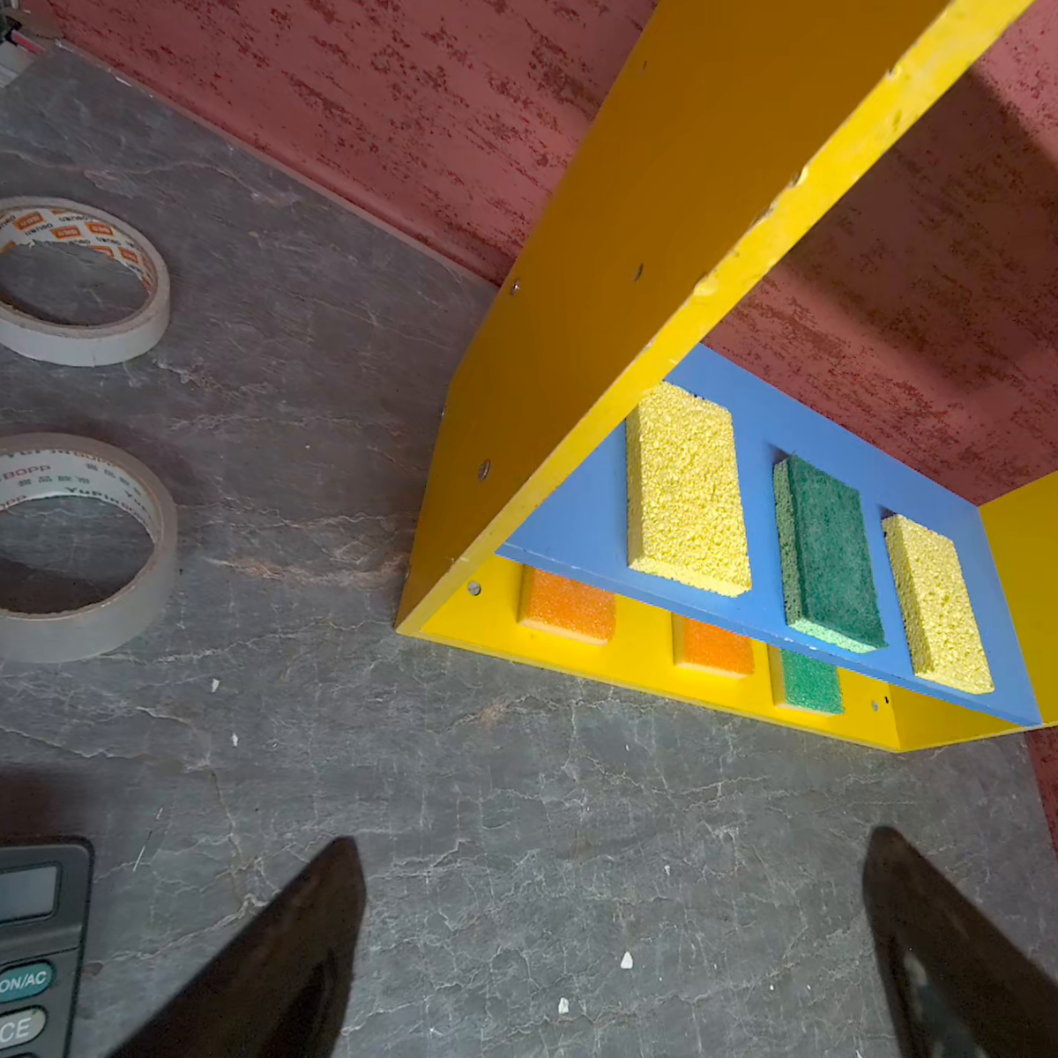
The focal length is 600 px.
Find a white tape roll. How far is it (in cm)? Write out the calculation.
Position in the image: (0, 226)
Opposite edges: (53, 362), (61, 200)
Span in pixels = √((61 - 53)² + (362 - 200)²) = 162 px
Physical span ≈ 9.6 cm
Depth = focal length · physical span / span in pixels = 600 · 9.6 / 162 = 35.6 cm
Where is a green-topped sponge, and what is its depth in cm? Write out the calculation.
Position in the image: (817, 504)
Opposite edges: (806, 461), (839, 646)
Span in pixels = √((839 - 806)² + (646 - 461)²) = 188 px
Physical span ≈ 12.0 cm
Depth = focal length · physical span / span in pixels = 600 · 12.0 / 188 = 38.3 cm
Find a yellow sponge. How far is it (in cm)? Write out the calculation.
Position in the image: (947, 648)
Opposite edges: (918, 523), (956, 687)
Span in pixels = √((956 - 918)² + (687 - 523)²) = 168 px
Physical span ≈ 12.0 cm
Depth = focal length · physical span / span in pixels = 600 · 12.0 / 168 = 42.9 cm
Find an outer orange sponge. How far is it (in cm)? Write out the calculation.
Position in the image: (564, 607)
Opposite edges: (521, 595), (615, 619)
Span in pixels = √((615 - 521)² + (619 - 595)²) = 97 px
Physical span ≈ 7.2 cm
Depth = focal length · physical span / span in pixels = 600 · 7.2 / 97 = 44.5 cm
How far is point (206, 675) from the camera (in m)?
0.315
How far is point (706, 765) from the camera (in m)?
0.471
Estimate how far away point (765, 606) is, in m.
0.364
